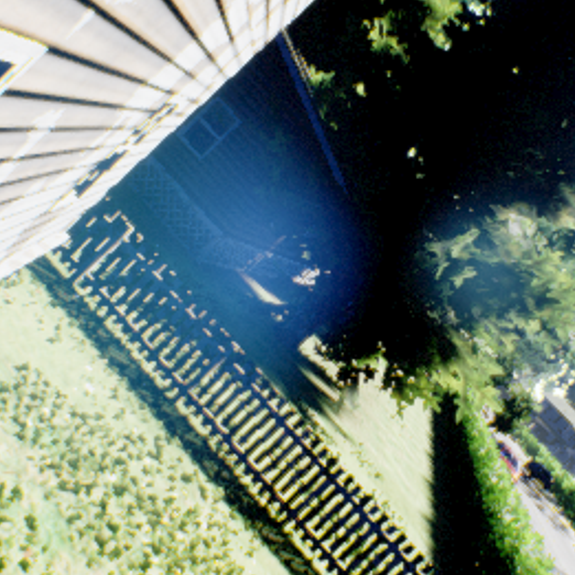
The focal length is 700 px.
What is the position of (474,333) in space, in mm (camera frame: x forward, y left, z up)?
(17130, -4746, -1142)

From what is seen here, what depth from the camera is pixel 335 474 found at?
10717 millimetres

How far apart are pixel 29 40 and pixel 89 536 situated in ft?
18.8

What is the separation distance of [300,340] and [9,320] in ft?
41.2

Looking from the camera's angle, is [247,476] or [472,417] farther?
[472,417]

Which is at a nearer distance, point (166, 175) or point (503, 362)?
point (166, 175)

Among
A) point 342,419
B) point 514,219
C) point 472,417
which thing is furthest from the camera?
point 472,417

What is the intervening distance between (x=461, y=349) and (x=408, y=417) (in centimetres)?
1073

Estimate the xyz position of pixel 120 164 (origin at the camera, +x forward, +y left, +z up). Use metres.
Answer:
(8.14, 1.79, 1.38)

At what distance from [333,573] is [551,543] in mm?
31692

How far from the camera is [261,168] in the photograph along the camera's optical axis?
19.7 metres

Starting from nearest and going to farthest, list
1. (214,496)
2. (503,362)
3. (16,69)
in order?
(16,69) < (214,496) < (503,362)

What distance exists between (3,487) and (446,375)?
15.4m

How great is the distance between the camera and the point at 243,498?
34.1ft

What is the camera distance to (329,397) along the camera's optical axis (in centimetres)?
2044

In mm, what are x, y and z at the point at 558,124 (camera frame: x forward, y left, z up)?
(18390, -7512, 4499)

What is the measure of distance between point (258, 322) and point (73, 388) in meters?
11.5

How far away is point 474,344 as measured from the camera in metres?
18.2

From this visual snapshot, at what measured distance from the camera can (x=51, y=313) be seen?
10.3 m

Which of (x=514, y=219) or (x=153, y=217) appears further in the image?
(x=514, y=219)

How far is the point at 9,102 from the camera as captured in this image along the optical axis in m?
3.00

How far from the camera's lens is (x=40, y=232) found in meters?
7.86

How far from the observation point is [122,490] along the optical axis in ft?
26.5
